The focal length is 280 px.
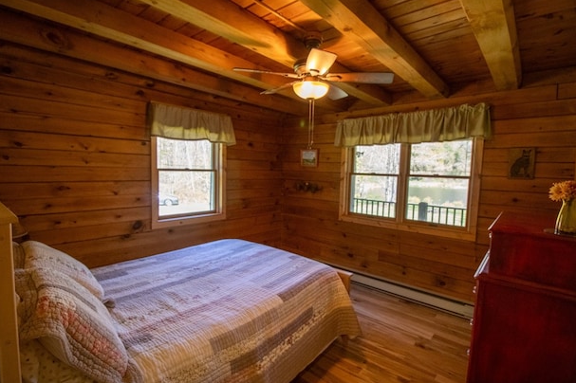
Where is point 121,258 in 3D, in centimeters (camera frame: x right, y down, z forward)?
(-167, 67, 283)

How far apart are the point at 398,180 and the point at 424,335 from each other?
1.66 m

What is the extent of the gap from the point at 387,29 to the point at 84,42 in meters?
2.15

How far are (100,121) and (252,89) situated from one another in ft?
5.17

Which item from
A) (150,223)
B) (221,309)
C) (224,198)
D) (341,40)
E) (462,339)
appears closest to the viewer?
(221,309)

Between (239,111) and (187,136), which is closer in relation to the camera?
(187,136)

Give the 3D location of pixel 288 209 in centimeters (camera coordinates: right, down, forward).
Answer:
(0, 28, 445)

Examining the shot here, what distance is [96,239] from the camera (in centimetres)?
265

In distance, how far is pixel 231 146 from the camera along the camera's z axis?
374cm

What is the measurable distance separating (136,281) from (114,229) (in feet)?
3.16

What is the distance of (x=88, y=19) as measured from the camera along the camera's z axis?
5.51 ft

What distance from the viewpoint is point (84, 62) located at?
2.46 metres

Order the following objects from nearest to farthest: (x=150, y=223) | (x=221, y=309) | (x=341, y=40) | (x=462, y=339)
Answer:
(x=221, y=309) < (x=341, y=40) < (x=462, y=339) < (x=150, y=223)

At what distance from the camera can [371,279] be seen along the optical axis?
3557mm

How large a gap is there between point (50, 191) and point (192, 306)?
67.7 inches

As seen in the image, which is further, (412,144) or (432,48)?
(412,144)

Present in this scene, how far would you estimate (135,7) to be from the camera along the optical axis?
1777 mm

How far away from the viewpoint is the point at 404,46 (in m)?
2.02

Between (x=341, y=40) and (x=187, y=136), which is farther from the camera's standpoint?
(x=187, y=136)

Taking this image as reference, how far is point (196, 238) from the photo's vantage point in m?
3.45

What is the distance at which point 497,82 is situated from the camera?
247 cm

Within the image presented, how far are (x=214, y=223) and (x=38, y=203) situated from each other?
1744 mm

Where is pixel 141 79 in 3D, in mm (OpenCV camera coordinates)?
(-1450, -1115, 2795)
